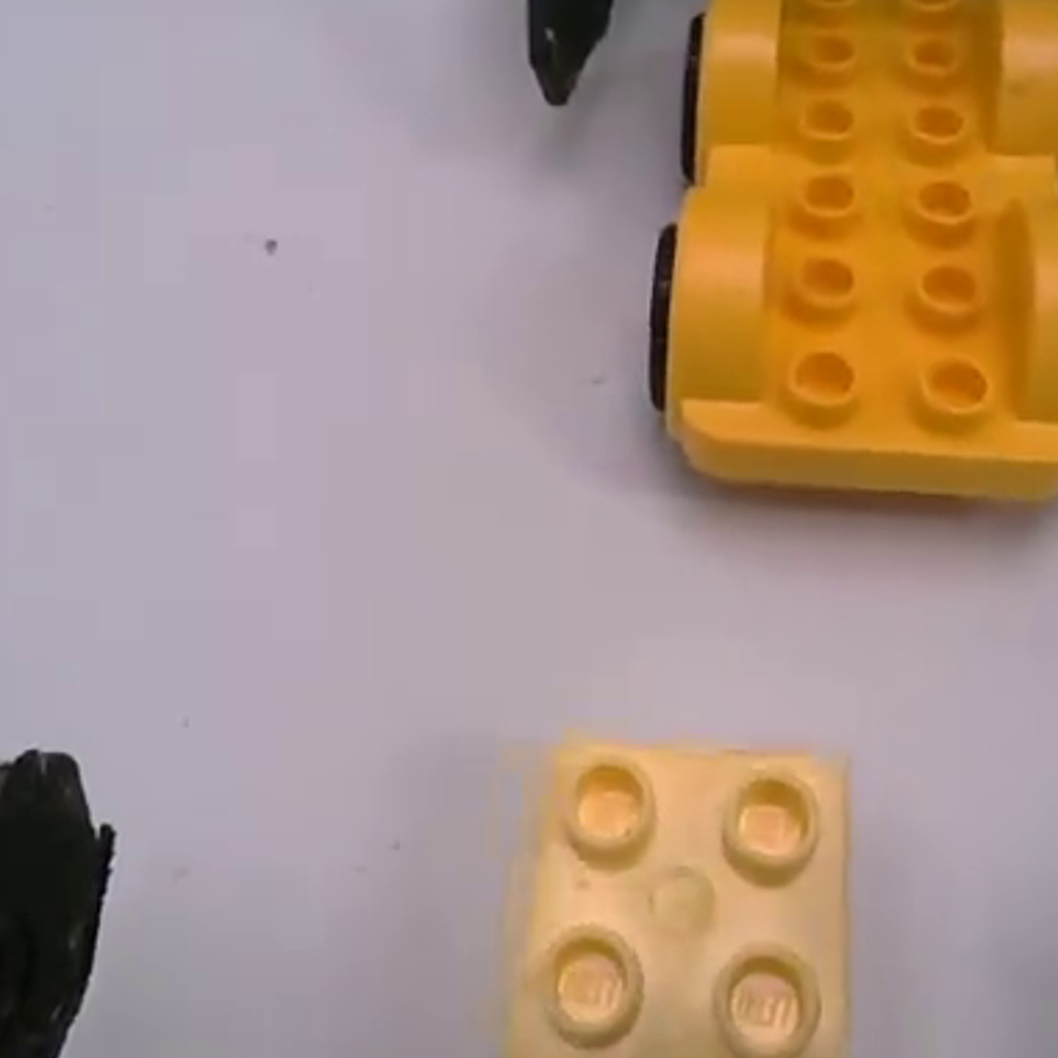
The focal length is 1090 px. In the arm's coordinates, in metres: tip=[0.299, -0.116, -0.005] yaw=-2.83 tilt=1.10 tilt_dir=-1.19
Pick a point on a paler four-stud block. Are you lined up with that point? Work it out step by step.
Paler four-stud block: pixel (681, 931)
Going straight down, the gripper lands at: (634, 860)
Offset right in the image ≈ 0.004 m
Offset up in the image ≈ -0.007 m
Image right, in the arm's axes = (cos(yaw), sin(yaw)) = (cos(-2.83), sin(-2.83)) = (-0.952, -0.307)
Image up, in the arm's axes = (-sin(yaw), cos(yaw)) = (0.307, -0.952)
Move = offset right × image right + offset up × image up = 0.004 × (-0.952, -0.307) + (-0.007) × (0.307, -0.952) = (-0.006, 0.005) m
New position = tip + move = (0.299, -0.116) + (-0.006, 0.005) = (0.293, -0.111) m
Length of the move = √((-0.006)² + 0.005²) = 0.008 m
Lined up (within 0.02 m)? 0.008 < 0.02, so yes
